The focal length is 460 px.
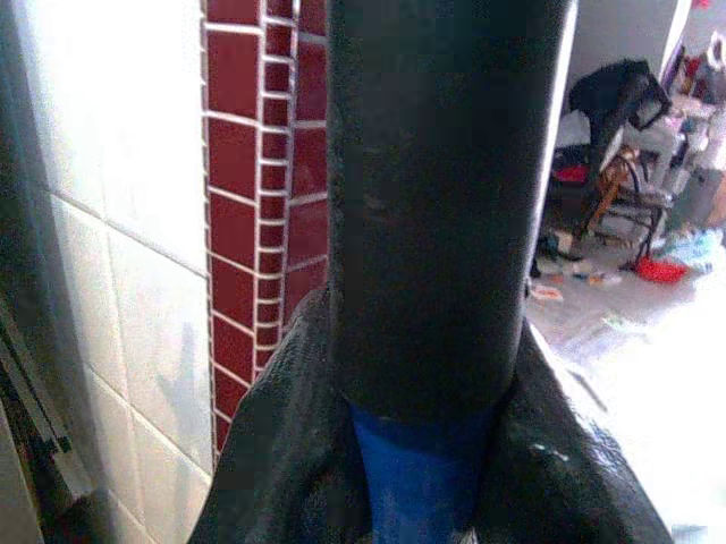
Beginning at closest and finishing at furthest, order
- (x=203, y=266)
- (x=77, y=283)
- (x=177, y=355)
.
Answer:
(x=203, y=266)
(x=177, y=355)
(x=77, y=283)

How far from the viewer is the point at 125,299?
0.46 m

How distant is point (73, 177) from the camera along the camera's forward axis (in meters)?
0.45

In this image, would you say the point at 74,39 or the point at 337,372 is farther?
the point at 74,39

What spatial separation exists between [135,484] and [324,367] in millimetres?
694

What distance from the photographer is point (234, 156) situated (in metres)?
0.26

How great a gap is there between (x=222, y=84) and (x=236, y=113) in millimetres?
17

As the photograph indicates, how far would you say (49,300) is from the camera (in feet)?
1.98

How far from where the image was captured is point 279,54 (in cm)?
22.1

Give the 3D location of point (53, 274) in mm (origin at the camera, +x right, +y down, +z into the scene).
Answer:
(-384, 9, 570)

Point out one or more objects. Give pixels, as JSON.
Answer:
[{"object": "broom", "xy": [437, 204]}]

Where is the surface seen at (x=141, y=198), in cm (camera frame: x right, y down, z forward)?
(-18.1, -5.6, 37.5)

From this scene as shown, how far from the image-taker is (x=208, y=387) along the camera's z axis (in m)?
0.40

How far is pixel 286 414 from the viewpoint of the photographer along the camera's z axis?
0.06m

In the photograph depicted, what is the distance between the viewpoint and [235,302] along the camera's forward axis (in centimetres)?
30.4

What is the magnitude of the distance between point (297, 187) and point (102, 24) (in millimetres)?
210

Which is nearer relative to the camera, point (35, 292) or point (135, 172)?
point (135, 172)

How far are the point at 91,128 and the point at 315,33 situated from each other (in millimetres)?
265
